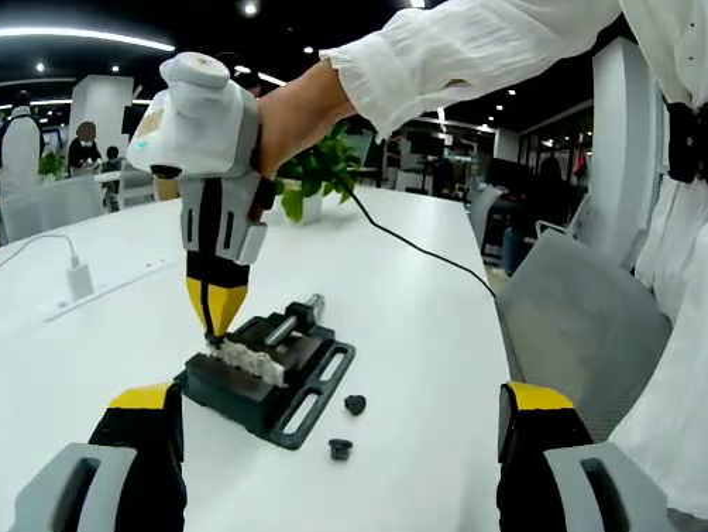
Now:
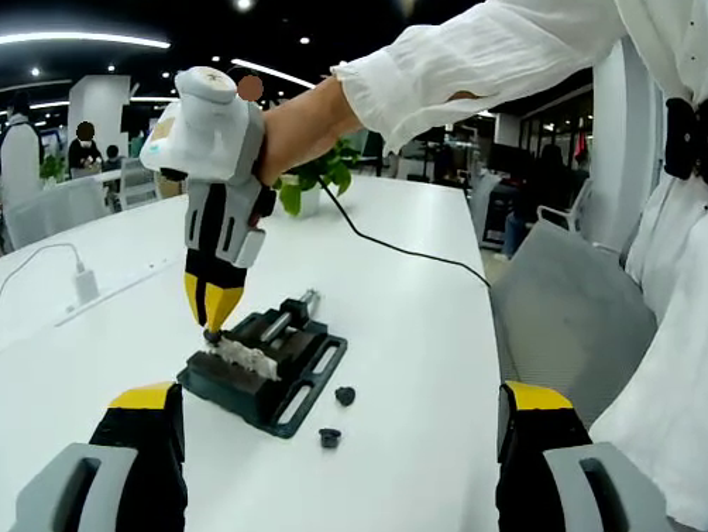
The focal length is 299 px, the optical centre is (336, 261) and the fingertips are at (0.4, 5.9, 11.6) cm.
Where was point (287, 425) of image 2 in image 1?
[293, 435]
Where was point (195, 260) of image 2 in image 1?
[195, 262]
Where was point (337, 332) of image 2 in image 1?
[344, 338]
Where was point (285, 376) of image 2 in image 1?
[291, 383]
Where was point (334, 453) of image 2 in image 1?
[344, 465]
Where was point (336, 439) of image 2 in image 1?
[347, 450]
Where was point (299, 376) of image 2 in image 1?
[305, 383]
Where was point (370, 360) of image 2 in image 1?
[378, 368]
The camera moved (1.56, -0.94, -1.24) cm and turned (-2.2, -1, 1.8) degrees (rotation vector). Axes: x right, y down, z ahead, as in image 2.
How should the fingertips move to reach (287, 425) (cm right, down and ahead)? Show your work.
In image 1: (293, 435)
Lens distortion: too large to triangulate
Estimated depth ≈ 22.6 cm
Right of the camera ≈ -4.2 cm
Down from the camera ≈ 14.1 cm
From the fingertips = (right, down, depth) − fingertips = (-4.2, 14.1, 22.6) − (0.4, 5.9, 11.6) = (-4.6, 8.2, 11.0) cm
If I closed now, would that point be between the fingertips? no
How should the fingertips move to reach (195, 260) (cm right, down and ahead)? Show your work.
In image 1: (195, 262)
Lens distortion: small
Without the rotation = (195, 262) rotated by (2.2, 1, -1.8) degrees = (201, 255)
Shift in x = 201 − 195 = 6 px, too small to triangulate
Estimated depth ≈ 23.5 cm
Right of the camera ≈ -12.0 cm
Down from the camera ≈ -0.1 cm
From the fingertips = (right, down, depth) − fingertips = (-12.0, -0.1, 23.5) − (0.4, 5.9, 11.6) = (-12.4, -6.0, 11.9) cm
If I closed now, would that point be between the fingertips? no
